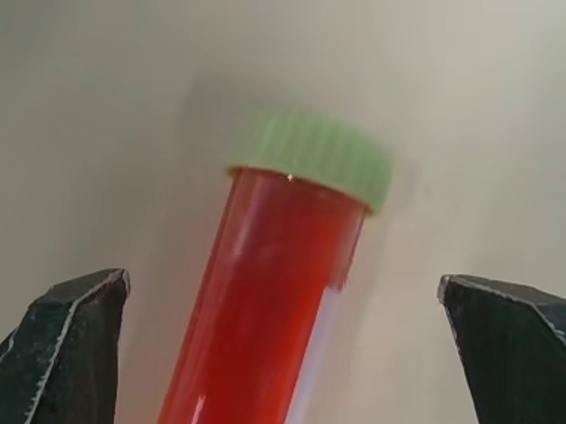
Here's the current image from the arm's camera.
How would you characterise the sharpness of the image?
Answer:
Soft and somewhat blurry
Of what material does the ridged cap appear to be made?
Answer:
Plastic, it appears
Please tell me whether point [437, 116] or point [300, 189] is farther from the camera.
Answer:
point [437, 116]
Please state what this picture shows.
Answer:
The picture shows a red tube with a light green cap lying on a pale surface, with the dark, worn tips of a gripper visible on either side.
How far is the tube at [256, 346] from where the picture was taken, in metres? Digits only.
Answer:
0.121
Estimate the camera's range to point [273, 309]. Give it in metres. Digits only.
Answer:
0.122
